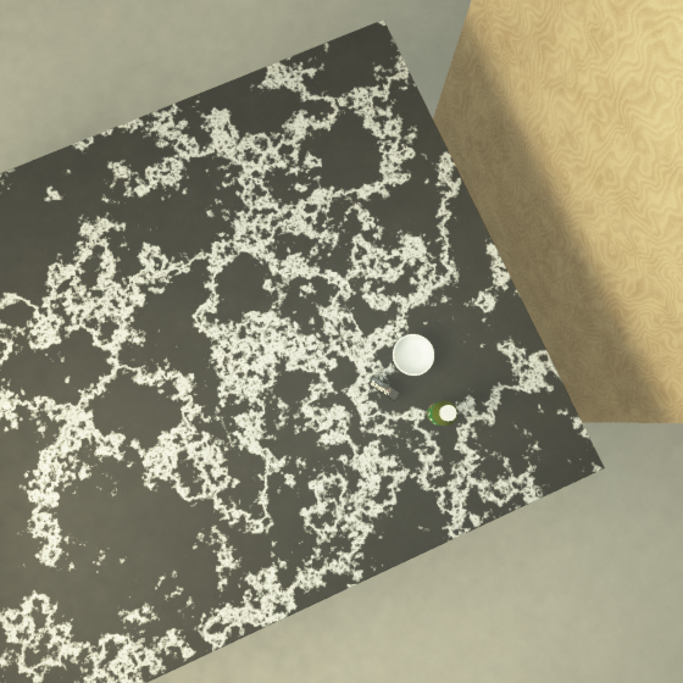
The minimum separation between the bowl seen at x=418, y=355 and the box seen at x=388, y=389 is 38 millimetres.
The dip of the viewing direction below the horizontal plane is 82 deg.
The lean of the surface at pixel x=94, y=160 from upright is 90 deg.
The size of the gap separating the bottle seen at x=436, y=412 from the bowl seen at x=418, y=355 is 64 millimetres.
